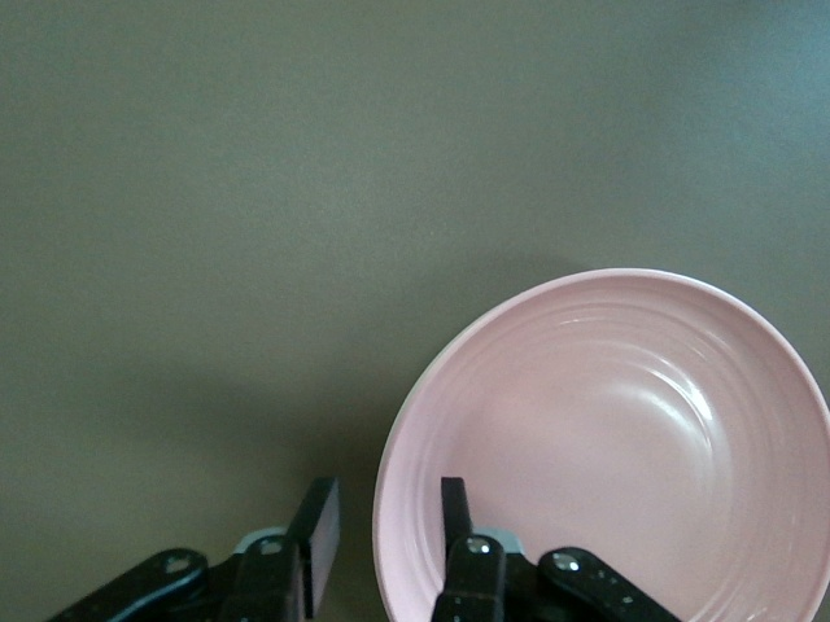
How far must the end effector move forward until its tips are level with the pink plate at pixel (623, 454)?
2.1 in
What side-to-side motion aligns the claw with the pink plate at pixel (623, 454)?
right by 3.9 in
